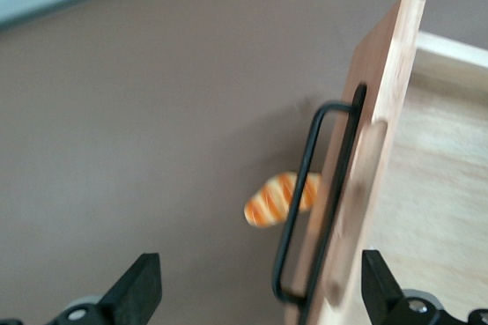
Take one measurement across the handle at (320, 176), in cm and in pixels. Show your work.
Real size ≈ 16.6 cm
Edge pixels: (287, 303), (341, 102)
Apparent size = sqrt((341 - 287)^2 + (303 - 102)^2) = 208 px
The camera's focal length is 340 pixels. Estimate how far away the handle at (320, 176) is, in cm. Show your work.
Distance from the camera = focal length * real size / apparent size = 340 * 16.6 / 208 = 27.1 cm
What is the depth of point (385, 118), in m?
0.240
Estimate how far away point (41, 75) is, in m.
0.529
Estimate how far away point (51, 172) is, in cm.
52.8
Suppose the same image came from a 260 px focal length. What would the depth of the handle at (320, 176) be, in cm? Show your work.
Distance from the camera = focal length * real size / apparent size = 260 * 16.6 / 208 = 20.8 cm
